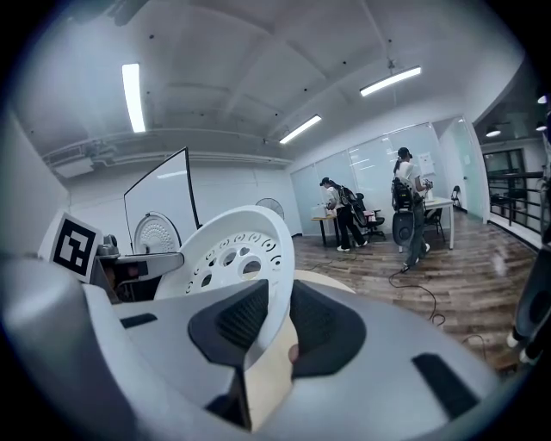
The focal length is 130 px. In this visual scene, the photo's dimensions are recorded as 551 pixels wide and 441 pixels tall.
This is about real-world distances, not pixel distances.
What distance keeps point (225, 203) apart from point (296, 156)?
2875 millimetres

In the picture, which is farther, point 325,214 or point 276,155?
point 276,155

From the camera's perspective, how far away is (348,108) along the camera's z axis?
8.648 feet

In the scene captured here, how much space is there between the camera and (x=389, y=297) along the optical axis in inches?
38.95

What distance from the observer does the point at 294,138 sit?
409.0 cm

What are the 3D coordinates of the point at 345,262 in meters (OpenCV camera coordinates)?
(1.136, 0.768, 2.048)

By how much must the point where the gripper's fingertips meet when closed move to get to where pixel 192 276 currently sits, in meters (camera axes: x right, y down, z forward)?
(-0.131, 0.038, 0.065)

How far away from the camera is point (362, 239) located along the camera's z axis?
2.444 meters

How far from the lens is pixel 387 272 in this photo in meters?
1.386

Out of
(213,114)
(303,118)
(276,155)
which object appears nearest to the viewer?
(213,114)

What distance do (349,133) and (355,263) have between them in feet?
10.495

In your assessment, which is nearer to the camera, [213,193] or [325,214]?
[325,214]

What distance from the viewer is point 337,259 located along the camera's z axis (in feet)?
7.326

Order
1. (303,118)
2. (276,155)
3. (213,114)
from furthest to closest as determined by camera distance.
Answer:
(276,155) > (303,118) > (213,114)

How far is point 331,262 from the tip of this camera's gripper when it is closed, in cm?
240.6

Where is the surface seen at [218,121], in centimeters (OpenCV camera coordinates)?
(-162.7, -253.4, 277.2)

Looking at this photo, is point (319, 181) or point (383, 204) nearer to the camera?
point (383, 204)

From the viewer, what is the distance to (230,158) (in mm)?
3101

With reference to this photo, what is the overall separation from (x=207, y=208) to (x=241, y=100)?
268.9 cm

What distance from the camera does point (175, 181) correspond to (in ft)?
2.529

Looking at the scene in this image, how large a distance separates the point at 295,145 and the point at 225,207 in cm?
314.5

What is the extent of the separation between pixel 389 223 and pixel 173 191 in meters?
3.906

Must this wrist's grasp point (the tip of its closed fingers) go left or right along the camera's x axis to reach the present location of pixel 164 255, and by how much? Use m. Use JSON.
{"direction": "left", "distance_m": 0.146}

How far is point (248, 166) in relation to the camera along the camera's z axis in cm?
383.8

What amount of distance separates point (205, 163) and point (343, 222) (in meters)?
3.673

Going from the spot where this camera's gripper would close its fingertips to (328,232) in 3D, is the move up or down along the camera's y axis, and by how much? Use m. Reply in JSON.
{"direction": "down", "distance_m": 0.396}

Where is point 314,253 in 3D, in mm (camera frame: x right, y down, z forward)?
(775, 799, 2796)
